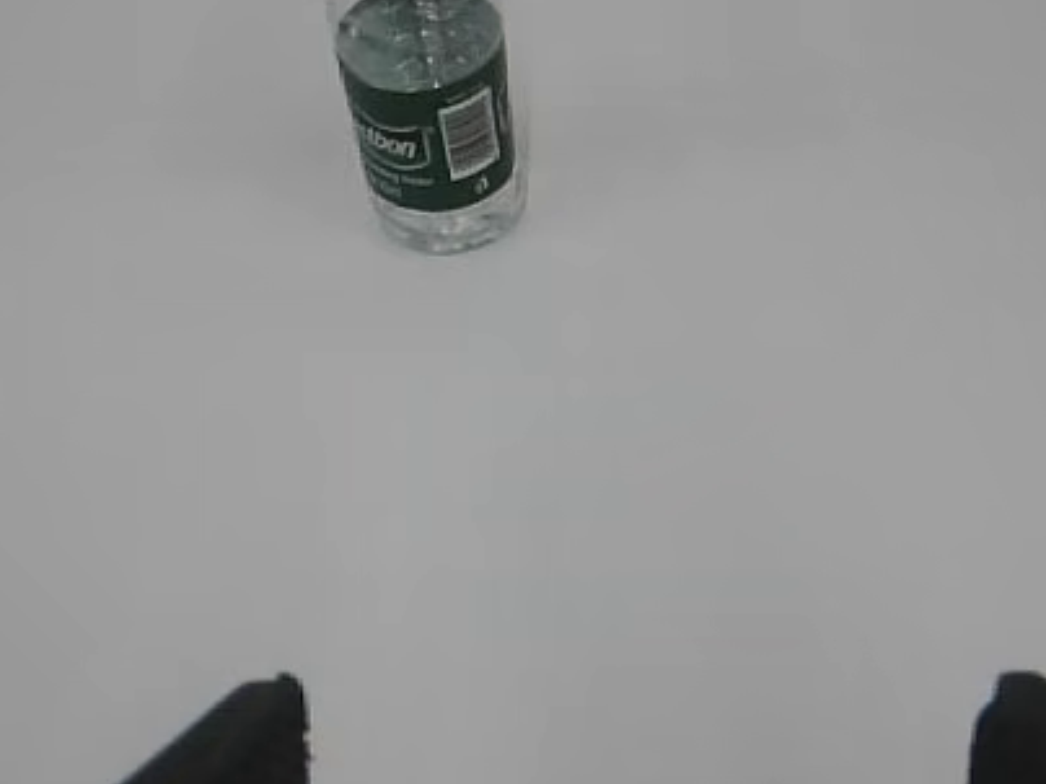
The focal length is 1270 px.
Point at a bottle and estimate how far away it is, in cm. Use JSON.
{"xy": [423, 76], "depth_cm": 42.0}
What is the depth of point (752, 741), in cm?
35.9
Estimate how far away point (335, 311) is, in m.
0.463
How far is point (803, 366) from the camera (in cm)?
44.2
